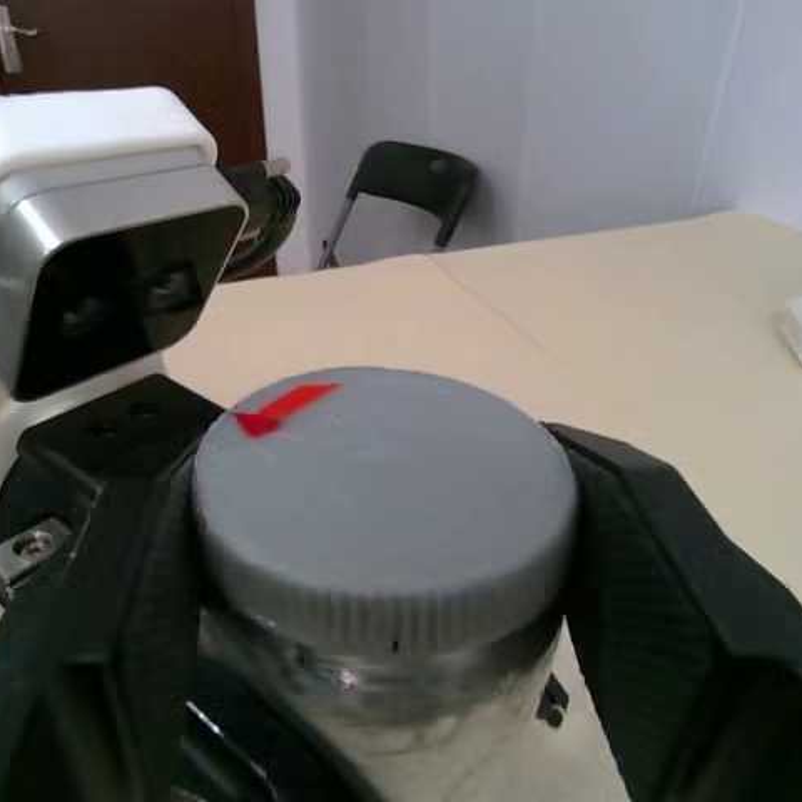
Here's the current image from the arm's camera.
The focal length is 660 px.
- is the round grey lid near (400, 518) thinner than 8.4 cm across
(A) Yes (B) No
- A
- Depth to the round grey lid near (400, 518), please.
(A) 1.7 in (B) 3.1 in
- B
